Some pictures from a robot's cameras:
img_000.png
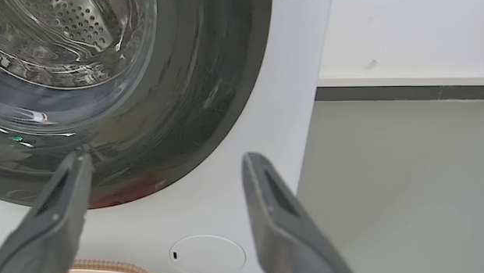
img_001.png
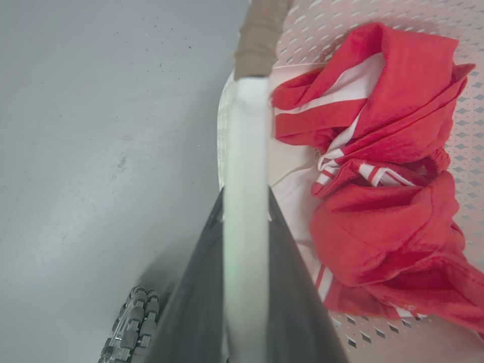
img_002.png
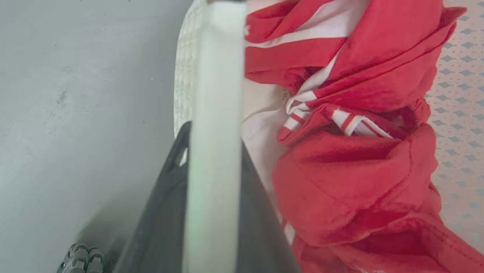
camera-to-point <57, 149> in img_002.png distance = 40 centimetres
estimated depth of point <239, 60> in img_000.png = 35 centimetres
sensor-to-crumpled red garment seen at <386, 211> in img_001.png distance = 20 centimetres
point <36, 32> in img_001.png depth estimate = 37 centimetres
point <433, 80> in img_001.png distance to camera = 20 centimetres
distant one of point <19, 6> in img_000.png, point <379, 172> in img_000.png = point <379, 172> in img_000.png
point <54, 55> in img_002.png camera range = 35 centimetres
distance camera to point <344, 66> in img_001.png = 21 centimetres
